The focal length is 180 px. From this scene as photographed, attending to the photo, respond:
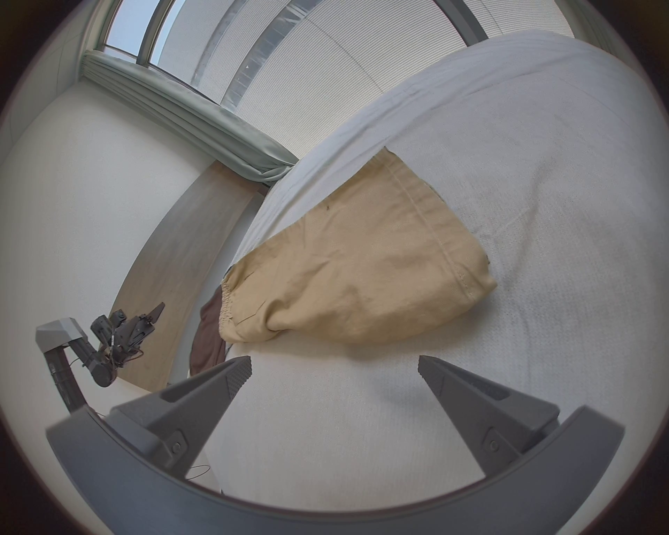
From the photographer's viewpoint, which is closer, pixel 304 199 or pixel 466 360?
pixel 466 360

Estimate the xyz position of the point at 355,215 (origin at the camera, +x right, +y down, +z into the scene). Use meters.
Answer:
(0.028, -0.068, 0.228)

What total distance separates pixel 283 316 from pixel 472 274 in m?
0.183

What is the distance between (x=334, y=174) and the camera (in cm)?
41.8

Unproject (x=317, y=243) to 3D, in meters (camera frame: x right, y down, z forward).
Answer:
(-0.023, -0.034, 0.248)

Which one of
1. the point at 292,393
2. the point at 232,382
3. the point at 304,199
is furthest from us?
the point at 304,199

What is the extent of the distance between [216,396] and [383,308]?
0.352 ft

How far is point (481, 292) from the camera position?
3.51 inches

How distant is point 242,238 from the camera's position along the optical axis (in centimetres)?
107.2

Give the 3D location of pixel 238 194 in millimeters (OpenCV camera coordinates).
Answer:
(-659, -514, 1112)

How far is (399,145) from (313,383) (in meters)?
0.383

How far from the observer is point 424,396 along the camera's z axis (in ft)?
0.323

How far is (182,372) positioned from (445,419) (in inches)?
42.75

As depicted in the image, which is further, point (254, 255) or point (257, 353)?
point (254, 255)

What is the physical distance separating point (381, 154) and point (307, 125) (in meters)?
1.072

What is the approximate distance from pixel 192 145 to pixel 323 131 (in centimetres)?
95.8

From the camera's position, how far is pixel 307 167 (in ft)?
2.453

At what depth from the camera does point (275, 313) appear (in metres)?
0.215

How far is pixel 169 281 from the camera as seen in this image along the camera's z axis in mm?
722

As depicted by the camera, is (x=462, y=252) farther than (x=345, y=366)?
No

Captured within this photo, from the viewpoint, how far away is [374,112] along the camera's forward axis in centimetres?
52.1

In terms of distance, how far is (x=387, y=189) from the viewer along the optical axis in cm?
20.7

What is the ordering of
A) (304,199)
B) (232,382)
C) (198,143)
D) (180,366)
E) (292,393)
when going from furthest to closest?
1. (198,143)
2. (180,366)
3. (304,199)
4. (292,393)
5. (232,382)
